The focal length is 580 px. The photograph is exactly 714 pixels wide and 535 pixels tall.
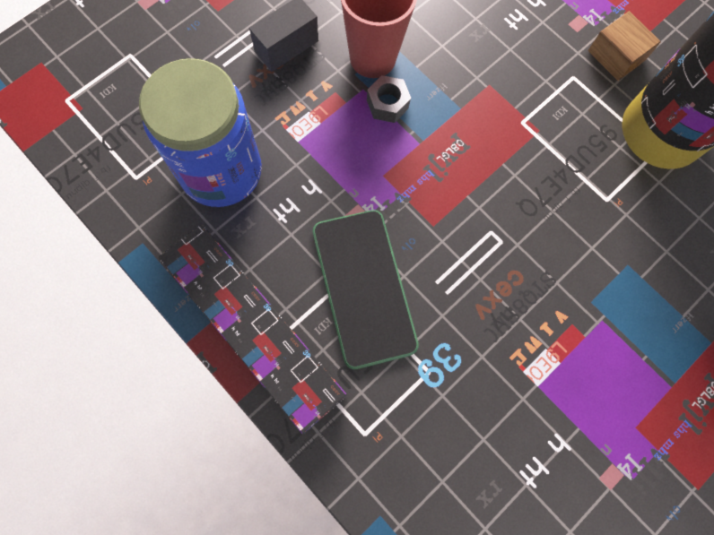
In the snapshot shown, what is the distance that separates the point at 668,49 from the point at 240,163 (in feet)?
1.571

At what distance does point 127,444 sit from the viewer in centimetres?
129.9

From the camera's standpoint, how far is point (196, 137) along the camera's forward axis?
0.438 metres

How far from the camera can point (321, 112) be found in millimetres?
592

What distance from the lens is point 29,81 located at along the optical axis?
59.3 centimetres

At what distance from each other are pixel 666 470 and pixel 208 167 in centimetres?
47.7

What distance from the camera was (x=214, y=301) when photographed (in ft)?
1.636

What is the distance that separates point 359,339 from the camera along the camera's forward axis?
20.64 inches

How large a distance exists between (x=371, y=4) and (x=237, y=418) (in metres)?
1.007

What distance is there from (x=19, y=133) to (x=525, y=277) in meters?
0.521

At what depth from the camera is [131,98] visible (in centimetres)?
59.1

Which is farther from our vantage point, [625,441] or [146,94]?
[625,441]

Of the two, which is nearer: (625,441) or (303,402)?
(303,402)

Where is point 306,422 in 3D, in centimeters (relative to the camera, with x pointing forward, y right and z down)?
(47.4, -4.2, 12.8)

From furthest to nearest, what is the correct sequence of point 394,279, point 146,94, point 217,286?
point 394,279 → point 217,286 → point 146,94

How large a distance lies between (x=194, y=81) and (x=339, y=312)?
0.232 m

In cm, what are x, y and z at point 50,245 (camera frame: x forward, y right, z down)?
(141.5, -75.3, -5.5)

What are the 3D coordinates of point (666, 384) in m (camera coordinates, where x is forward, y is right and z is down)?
(0.529, 0.285, 0.108)

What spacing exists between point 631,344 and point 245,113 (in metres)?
0.407

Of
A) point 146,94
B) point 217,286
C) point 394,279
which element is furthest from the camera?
point 394,279

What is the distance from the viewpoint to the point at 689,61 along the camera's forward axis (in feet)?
1.582

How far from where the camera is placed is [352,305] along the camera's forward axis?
0.532m
